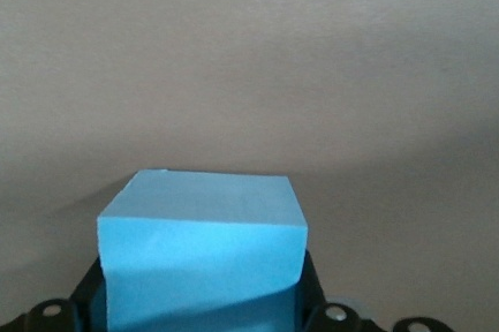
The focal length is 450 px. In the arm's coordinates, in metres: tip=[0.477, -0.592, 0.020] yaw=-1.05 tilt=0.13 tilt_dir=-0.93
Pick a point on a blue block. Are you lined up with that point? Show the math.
Blue block: at (204, 243)
Spot straight below the gripper: (206, 288)
Offset right in the image ~ -0.001 m
Offset up in the image ~ 0.028 m
Image right, in the arm's axes = (cos(yaw), sin(yaw)) = (cos(-1.05), sin(-1.05)) = (0.498, -0.867)
Image up, in the arm's axes = (-sin(yaw), cos(yaw)) = (0.867, 0.498)
Move = offset right * image right + offset up * image up = -0.001 * (0.498, -0.867) + 0.028 * (0.867, 0.498) = (0.024, 0.015) m
New position = tip + move = (0.477, -0.592) + (0.024, 0.015) = (0.501, -0.577) m
Length of the move = sqrt(0.024**2 + 0.015**2) = 0.028 m
Lined up (within 0.02 m)? 0.028 >= 0.02, so no
